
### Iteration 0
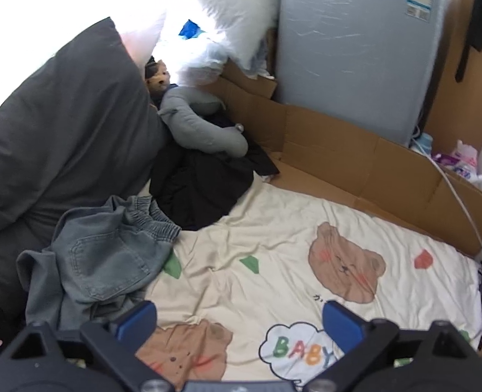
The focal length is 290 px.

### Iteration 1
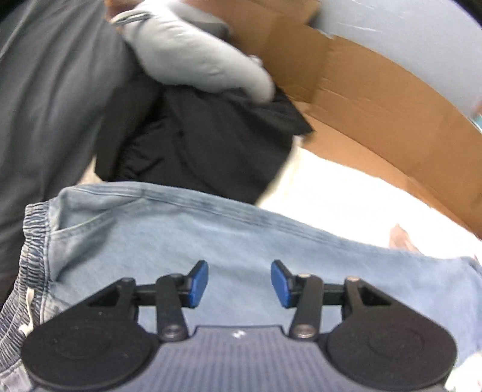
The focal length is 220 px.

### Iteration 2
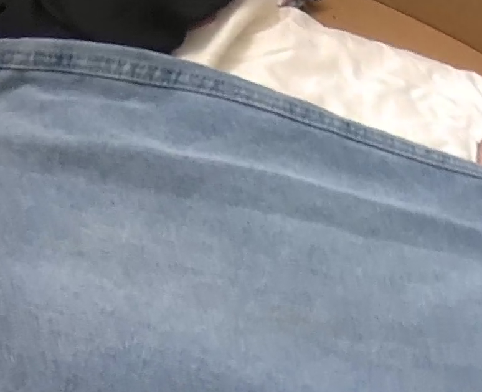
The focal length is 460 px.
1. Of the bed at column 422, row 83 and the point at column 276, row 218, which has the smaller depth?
point at column 276, row 218
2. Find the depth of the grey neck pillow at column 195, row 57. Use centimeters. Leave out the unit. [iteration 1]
22.6
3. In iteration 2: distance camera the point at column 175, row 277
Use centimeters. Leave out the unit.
20.4
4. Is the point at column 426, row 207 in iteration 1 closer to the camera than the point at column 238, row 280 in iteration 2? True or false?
false
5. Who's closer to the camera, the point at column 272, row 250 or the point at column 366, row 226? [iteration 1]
point at column 272, row 250
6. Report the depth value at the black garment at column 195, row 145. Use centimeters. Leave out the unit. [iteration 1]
25.0
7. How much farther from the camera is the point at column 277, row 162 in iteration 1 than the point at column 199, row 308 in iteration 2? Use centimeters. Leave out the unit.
10.5
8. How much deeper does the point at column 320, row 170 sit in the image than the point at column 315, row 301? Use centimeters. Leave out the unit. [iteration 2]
5.0
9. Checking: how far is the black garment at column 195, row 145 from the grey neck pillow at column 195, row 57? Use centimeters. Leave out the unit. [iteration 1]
11.8
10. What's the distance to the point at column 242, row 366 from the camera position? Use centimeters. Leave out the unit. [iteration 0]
44.9
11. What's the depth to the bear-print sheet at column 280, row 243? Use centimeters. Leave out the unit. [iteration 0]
67.2
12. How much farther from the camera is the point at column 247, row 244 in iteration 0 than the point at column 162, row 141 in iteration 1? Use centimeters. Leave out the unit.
41.6
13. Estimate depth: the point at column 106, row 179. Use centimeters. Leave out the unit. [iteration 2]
23.2
